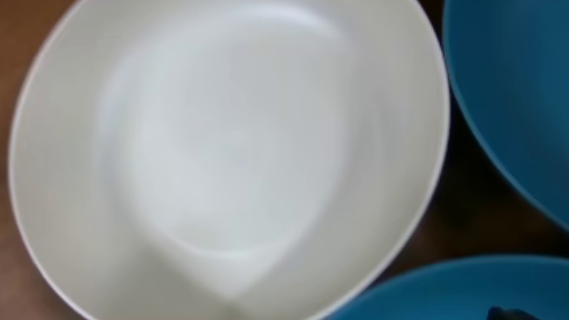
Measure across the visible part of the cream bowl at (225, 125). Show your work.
Real span ≈ 19.9 cm
Edges: (35, 265), (421, 8)
Span in the image = √((421 − 35)² + (265 − 8)²) = 464 px
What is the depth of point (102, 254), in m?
0.250
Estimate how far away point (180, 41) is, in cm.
30.2
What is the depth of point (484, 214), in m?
0.232
